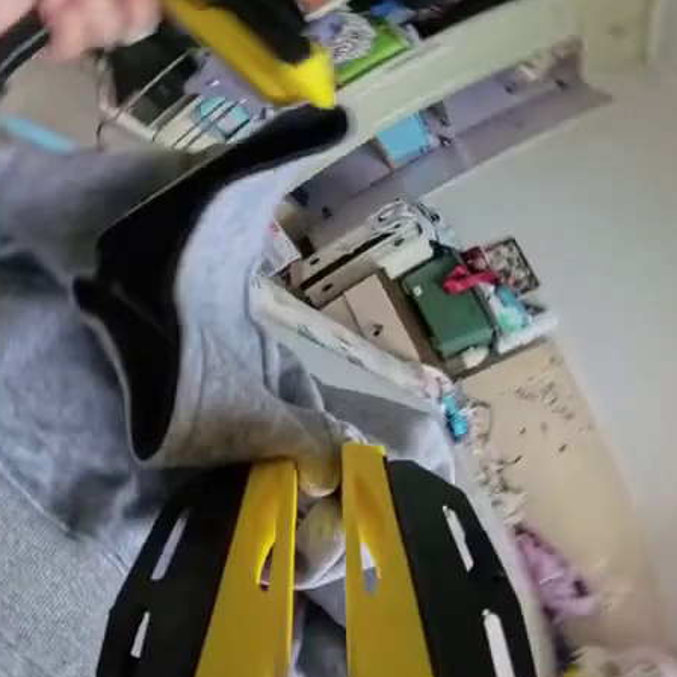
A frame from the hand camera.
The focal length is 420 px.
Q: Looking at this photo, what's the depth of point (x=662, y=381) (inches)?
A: ~97.4 in
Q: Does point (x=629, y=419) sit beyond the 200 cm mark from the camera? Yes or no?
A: yes
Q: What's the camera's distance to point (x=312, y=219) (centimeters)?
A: ~380.5 cm
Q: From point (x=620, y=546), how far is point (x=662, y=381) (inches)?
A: ~45.7 in
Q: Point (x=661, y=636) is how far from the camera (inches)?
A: ~76.0 in
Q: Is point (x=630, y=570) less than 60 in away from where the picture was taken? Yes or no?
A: no
